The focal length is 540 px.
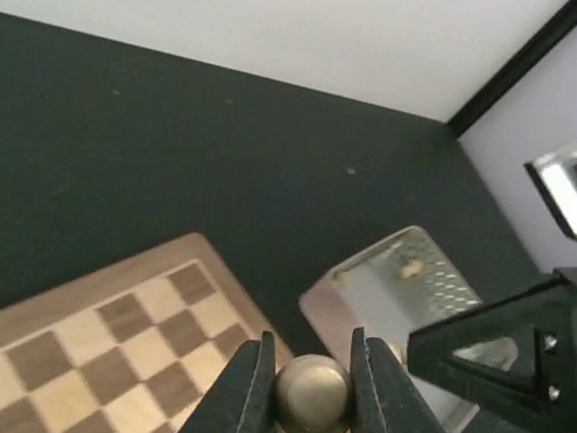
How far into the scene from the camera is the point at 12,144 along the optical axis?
44.6 cm

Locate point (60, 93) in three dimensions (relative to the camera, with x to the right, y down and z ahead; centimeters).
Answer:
(-21.4, -11.6, 50.6)

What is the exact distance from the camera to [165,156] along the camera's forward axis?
1.729 feet

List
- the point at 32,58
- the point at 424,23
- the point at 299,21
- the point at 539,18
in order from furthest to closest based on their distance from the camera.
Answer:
the point at 539,18 → the point at 424,23 → the point at 299,21 → the point at 32,58

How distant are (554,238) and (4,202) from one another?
75.6cm

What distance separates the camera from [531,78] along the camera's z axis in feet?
2.85

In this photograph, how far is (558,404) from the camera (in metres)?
0.22

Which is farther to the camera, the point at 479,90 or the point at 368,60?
the point at 479,90

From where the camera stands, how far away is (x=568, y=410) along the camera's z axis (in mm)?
216

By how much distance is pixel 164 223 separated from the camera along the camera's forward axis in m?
0.48

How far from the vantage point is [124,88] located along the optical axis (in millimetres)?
555

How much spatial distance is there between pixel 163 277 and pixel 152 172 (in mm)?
129

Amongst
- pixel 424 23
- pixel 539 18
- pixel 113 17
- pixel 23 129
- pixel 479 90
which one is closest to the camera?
pixel 23 129

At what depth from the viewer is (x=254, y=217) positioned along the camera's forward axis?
0.54m

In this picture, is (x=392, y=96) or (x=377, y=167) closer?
(x=377, y=167)

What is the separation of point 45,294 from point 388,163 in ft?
1.65

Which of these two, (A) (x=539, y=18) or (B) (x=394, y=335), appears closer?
(B) (x=394, y=335)

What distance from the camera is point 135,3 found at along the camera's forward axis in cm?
59.1

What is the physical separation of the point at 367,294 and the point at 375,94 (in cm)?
40.6

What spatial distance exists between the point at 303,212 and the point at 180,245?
0.18 meters

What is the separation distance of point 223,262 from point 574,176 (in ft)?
0.98

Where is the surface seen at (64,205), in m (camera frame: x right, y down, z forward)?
(-0.179, -0.009, 0.436)

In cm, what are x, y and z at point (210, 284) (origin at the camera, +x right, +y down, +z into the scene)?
(-6.1, 5.4, 43.4)
